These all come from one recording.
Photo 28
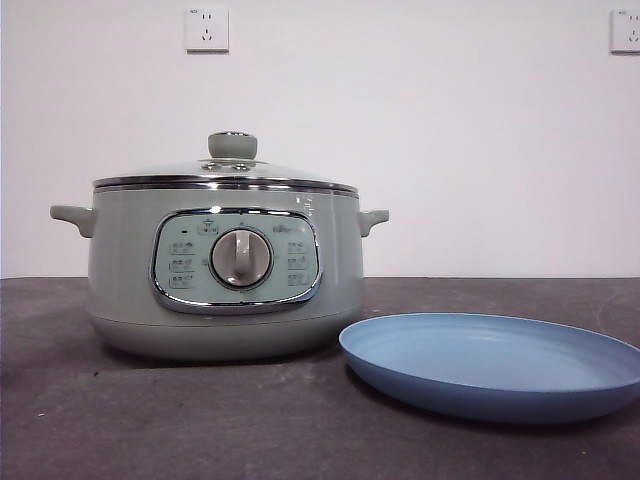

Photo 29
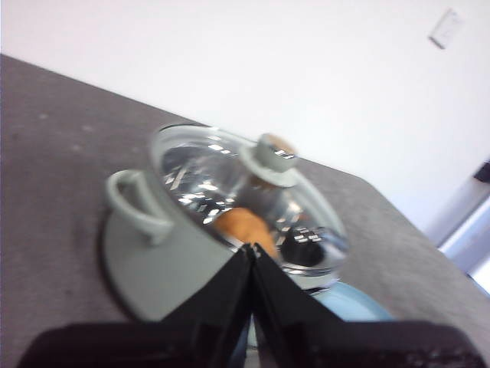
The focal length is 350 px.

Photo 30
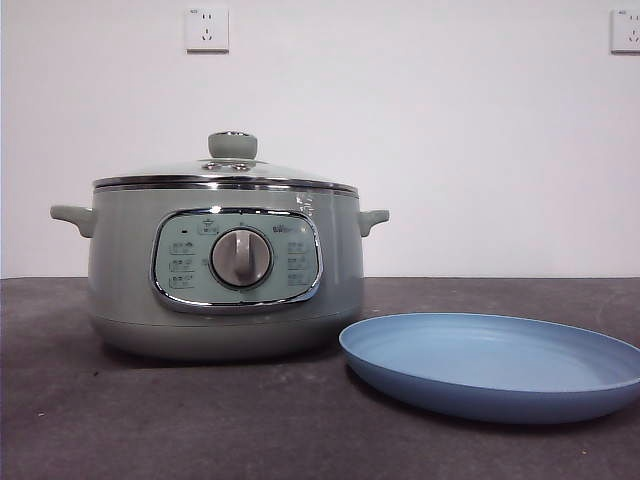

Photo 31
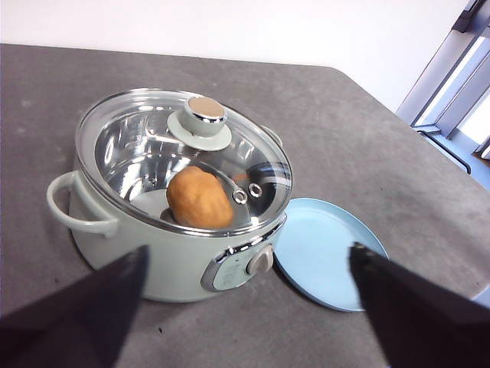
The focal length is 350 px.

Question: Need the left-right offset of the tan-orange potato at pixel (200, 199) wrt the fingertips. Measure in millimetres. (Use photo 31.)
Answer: 55 to the left

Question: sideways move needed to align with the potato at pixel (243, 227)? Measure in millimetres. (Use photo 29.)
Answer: 7 to the left

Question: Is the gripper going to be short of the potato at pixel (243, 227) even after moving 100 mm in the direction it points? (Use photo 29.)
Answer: Yes

